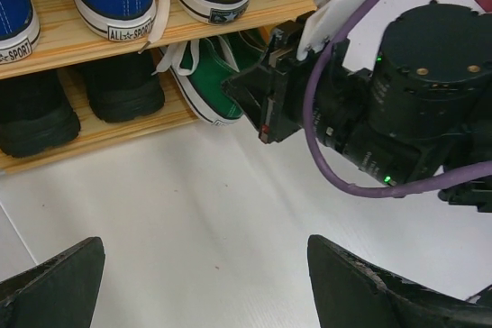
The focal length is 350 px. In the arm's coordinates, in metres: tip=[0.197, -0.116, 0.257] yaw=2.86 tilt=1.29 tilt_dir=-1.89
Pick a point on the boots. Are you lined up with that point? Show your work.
Boots: at (28, 113)
Where the gripper would land, going straight down: (179, 307)
Offset right in the image: about -0.159 m
Offset up in the image: about 0.180 m
Image right, in the arm's axes = (cos(yaw), sin(yaw)) = (cos(2.86), sin(2.86)) = (-0.961, 0.278)
Image up, in the arm's axes = (-sin(yaw), cos(yaw)) = (-0.278, -0.961)
Move = offset right * image right + offset up * image up = -0.159 * (-0.961, 0.278) + 0.180 * (-0.278, -0.961) = (0.103, -0.217) m
Goal = tip + move = (0.197, -0.116) + (0.103, -0.217) = (0.300, -0.333) m
Length of the move = sqrt(0.103^2 + (-0.217)^2) = 0.240 m
Lined up (within 0.02 m)? 0.240 >= 0.02, so no
